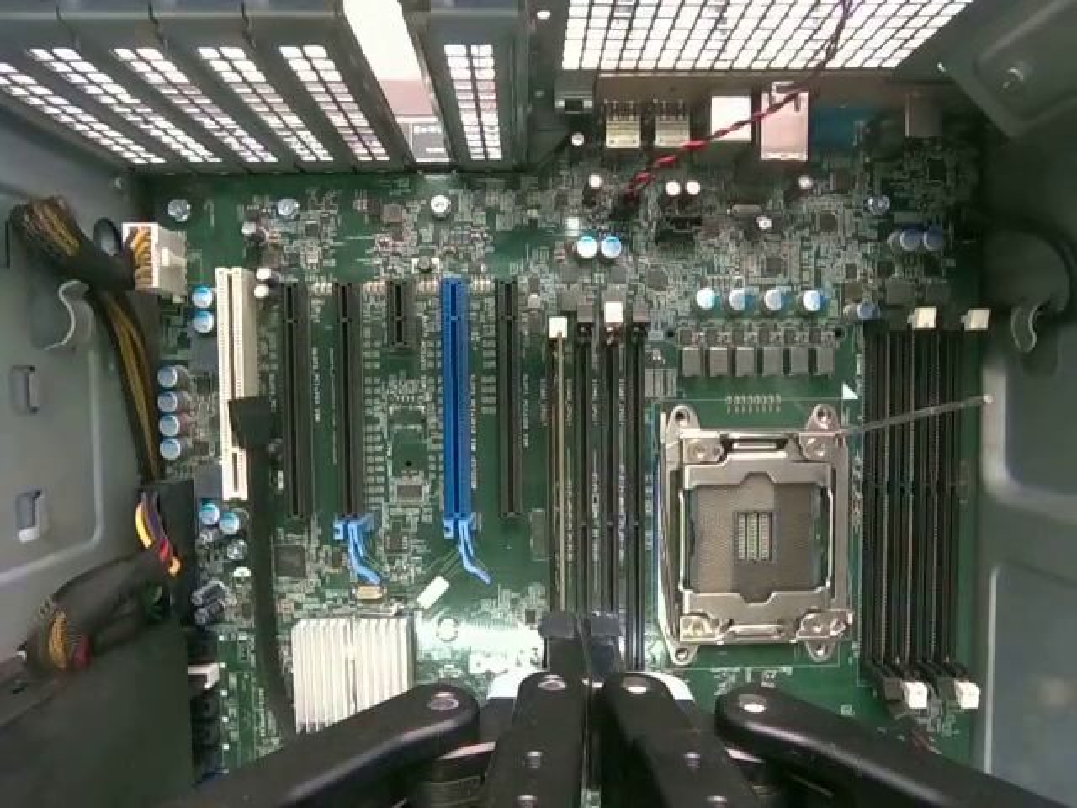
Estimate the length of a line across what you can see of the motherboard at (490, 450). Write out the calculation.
True size ≈ 31.8 cm
Edges: (169, 461), (976, 435)
Size in pixels = √((976 - 169)² + (461 - 435)²) = 807 px
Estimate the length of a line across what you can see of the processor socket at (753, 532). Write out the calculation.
True size ≈ 8.3 cm
Edges: (752, 430), (756, 642)
Size in pixels = √((756 - 752)² + (642 - 430)²) = 212 px
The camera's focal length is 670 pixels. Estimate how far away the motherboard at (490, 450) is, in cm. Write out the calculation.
Depth = focal length · true size / size in pixels = 670 · 31.8 / 807 = 26.4 cm
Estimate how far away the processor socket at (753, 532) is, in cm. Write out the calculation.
Depth = focal length · true size / size in pixels = 670 · 8.3 / 212 = 26.2 cm
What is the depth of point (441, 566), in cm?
26.0
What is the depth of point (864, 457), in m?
0.26
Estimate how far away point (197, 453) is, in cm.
25.7
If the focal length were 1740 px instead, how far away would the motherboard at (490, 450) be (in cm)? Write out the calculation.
Depth = focal length · true size / size in pixels = 1740 · 31.8 / 807 = 68.6 cm
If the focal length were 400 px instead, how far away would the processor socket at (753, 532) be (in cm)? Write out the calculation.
Depth = focal length · true size / size in pixels = 400 · 8.3 / 212 = 15.7 cm
